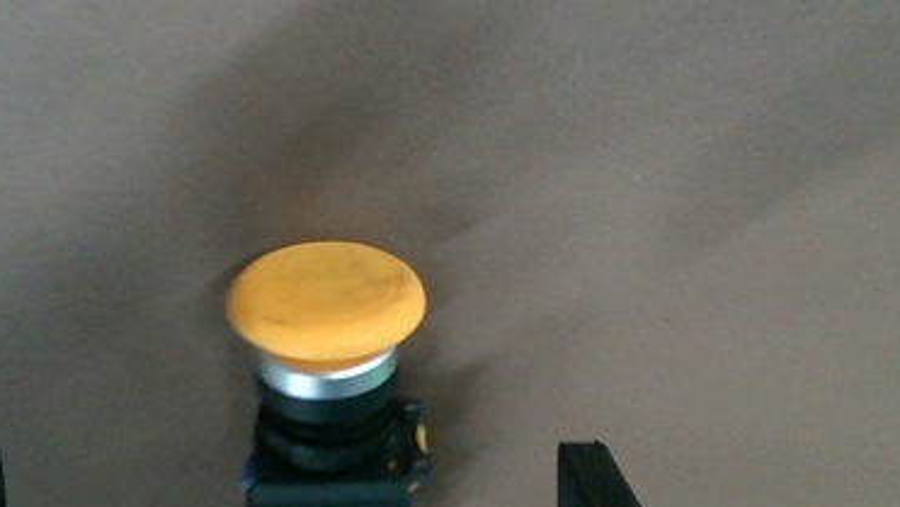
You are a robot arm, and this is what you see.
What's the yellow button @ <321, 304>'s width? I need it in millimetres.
27

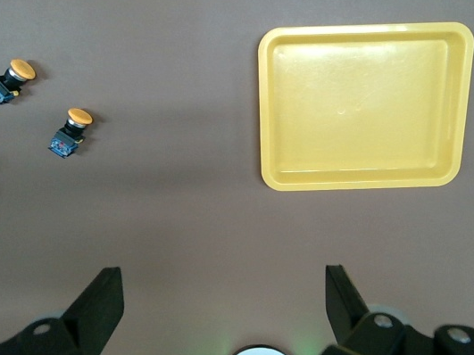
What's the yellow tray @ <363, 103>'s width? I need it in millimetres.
334

